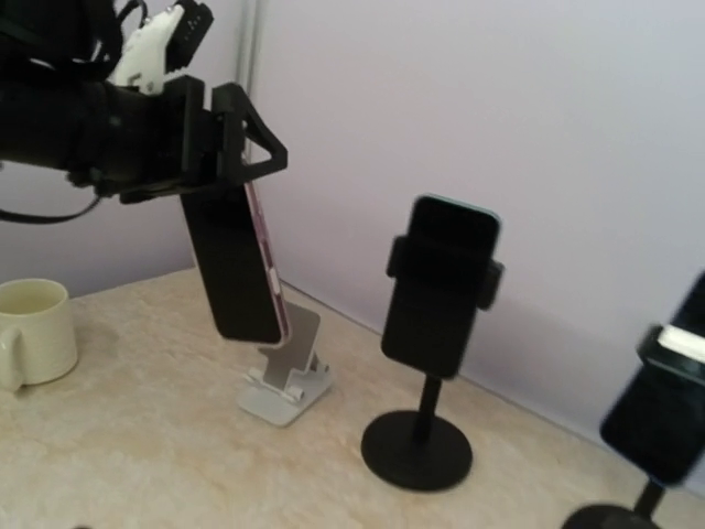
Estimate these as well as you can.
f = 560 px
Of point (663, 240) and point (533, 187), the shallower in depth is point (663, 240).
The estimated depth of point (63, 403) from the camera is 53 cm.
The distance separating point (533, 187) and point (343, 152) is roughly 29 cm.
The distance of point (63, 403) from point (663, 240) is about 64 cm.
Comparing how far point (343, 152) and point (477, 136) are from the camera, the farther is point (343, 152).
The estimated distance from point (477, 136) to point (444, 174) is 7 cm.
